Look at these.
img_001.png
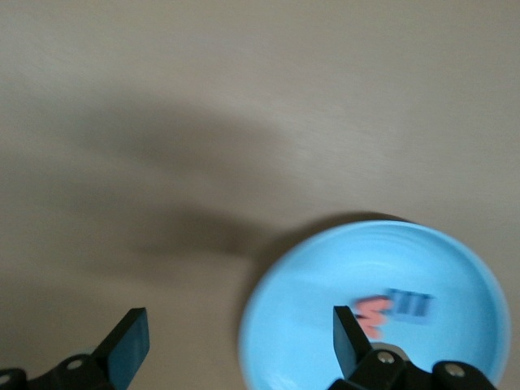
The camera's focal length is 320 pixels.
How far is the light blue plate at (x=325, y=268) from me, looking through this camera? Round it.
0.24 m.
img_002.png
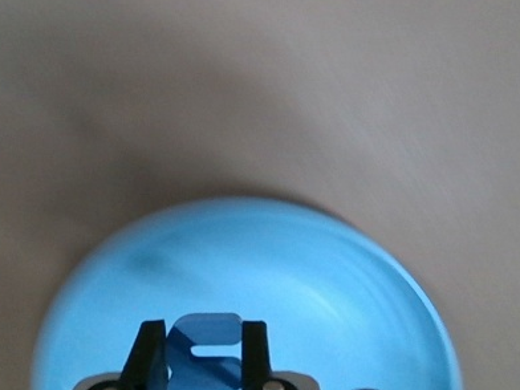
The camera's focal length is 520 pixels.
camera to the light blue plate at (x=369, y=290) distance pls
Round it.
0.25 m.
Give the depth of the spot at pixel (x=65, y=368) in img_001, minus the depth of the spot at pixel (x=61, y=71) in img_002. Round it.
-0.13 m.
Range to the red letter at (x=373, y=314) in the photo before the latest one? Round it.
0.25 m.
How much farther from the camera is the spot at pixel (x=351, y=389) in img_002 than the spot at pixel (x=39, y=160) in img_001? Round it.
0.04 m.
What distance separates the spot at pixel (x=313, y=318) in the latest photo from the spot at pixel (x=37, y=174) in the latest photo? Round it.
0.15 m.
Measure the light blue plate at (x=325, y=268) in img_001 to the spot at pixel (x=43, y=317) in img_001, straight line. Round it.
0.23 m.
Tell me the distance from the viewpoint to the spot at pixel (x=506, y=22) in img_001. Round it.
0.22 m.
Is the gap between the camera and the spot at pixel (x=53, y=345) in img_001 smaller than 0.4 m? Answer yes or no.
Yes.
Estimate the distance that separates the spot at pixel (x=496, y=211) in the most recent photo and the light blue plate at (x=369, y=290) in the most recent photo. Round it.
0.07 m.
